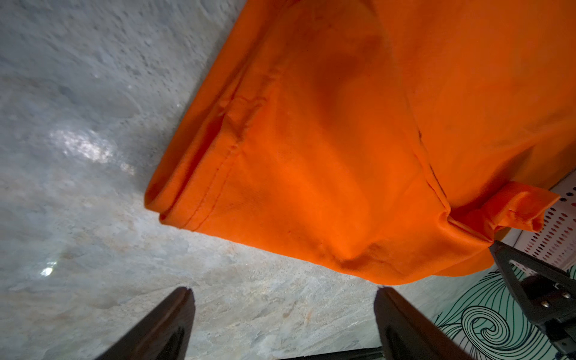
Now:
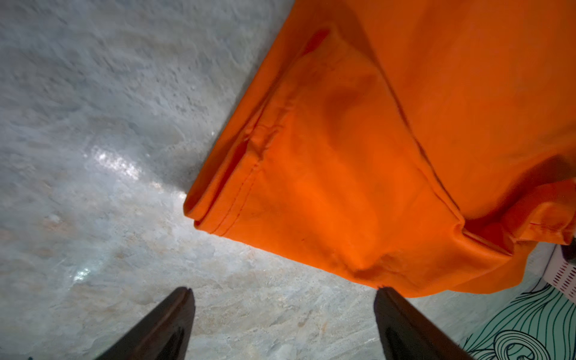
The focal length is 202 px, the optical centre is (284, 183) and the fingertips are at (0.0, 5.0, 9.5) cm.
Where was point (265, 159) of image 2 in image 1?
[244, 140]
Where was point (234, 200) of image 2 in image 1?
[208, 189]
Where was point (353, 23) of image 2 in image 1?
out of view
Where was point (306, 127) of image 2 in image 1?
[294, 102]
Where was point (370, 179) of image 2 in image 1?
[364, 165]
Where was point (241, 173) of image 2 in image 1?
[216, 156]
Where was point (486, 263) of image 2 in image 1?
[467, 249]
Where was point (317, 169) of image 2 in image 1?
[306, 153]
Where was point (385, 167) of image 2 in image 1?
[380, 152]
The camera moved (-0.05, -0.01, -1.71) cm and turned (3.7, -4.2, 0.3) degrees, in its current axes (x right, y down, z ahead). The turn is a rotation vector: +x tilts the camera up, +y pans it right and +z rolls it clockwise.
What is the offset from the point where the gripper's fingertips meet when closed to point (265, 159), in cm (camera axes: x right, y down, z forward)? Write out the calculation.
In image 1: (244, 140)
Lens distortion: small
With the camera's turn undone = (244, 140) rotated by (-3.7, 4.2, -0.3) degrees = (259, 154)
Shift in x = 259 - 265 = -6 px, too small to triangulate
Depth by eye: about 11.5 cm
Right of the camera: about -1.1 cm
Down from the camera: about -1.2 cm
Offset = (right, down, depth) - fingertips = (-1.1, -1.2, 11.5) - (0.0, 5.0, 9.5) = (-1.1, -6.2, 2.0) cm
Is that point where the fingertips would close? no
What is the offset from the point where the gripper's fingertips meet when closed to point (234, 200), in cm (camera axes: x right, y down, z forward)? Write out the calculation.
In image 1: (208, 189)
Lens distortion: small
With the camera's turn undone = (208, 189) rotated by (-3.7, 4.2, -0.3) degrees = (224, 202)
Shift in x = 224 - 234 = -10 px
Pixels from centre = 224 - 284 = -60 px
Depth = (focal length * move right - pixels from centre * move ahead) / shift = (202 * (-0.05) - (-60) * (-1.71)) / (-10) = (-10.1 - 102.6) / (-10) = -112.7 / (-10) = 11.3 cm
Right of the camera = (x - centre x) * depth / focal length = (234 - 284) * 11.3 / 202 = -2.8 cm
Down from the camera = (y - centre y) * depth / focal length = (200 - 183) * 11.3 / 202 = 1.0 cm
Offset = (right, down, depth) - fingertips = (-2.8, 1.0, 11.3) - (0.0, 5.0, 9.5) = (-2.8, -4.0, 1.8) cm
Is that point where the fingertips would close? no
